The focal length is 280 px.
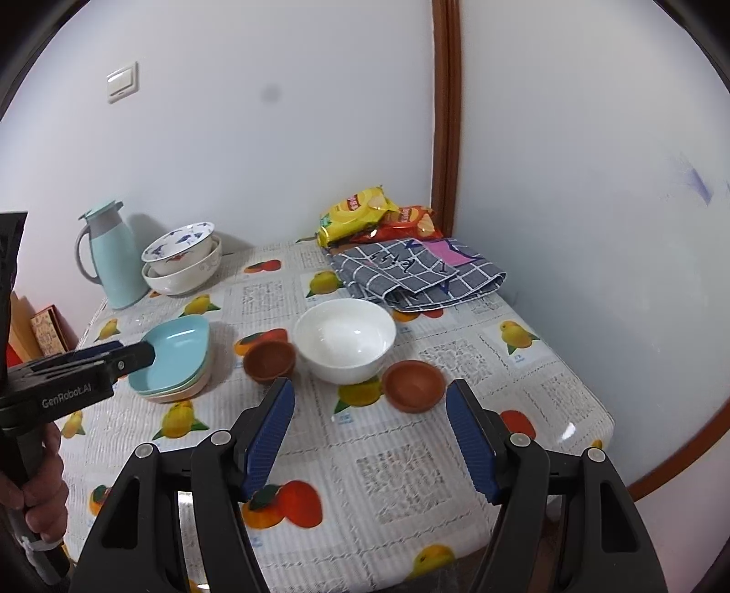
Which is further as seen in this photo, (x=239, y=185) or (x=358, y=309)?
(x=239, y=185)

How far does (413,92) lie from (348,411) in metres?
0.742

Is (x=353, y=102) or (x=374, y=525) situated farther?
(x=353, y=102)

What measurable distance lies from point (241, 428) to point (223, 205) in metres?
0.662

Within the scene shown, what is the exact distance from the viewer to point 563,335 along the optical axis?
0.469m

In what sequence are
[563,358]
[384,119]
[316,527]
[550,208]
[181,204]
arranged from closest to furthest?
[316,527]
[550,208]
[563,358]
[181,204]
[384,119]

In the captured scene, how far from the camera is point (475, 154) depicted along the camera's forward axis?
0.589 metres

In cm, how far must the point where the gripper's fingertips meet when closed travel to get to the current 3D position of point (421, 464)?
18.5

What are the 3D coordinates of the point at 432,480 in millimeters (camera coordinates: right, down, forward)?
(62, 170, 242)

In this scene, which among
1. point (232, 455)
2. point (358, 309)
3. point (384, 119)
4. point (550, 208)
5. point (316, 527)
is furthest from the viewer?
point (384, 119)

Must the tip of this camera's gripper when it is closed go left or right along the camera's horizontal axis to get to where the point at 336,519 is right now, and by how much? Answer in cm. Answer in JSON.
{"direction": "left", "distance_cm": 3.3}

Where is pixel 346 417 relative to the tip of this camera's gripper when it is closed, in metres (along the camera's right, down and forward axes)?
(-0.029, 0.084, 0.173)

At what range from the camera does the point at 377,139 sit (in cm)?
62.2

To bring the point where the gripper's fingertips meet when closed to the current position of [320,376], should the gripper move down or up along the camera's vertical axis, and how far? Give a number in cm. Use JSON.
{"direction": "down", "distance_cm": 3.7}

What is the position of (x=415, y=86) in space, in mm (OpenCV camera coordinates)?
(117, -584, 555)

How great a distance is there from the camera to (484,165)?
57.4cm

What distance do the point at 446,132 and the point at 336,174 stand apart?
0.317 metres

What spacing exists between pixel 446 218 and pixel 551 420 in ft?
2.104

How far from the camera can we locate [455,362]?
14.27 inches

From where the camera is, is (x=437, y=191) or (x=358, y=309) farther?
(x=437, y=191)

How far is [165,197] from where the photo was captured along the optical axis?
1.648 feet

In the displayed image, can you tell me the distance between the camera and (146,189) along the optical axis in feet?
1.538

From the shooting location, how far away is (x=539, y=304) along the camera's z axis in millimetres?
525

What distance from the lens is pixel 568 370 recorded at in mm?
338

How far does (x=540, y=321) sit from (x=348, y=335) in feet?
1.391

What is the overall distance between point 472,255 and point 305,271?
13.20 inches

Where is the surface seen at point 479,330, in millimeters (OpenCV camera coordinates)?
(166, 30, 408)
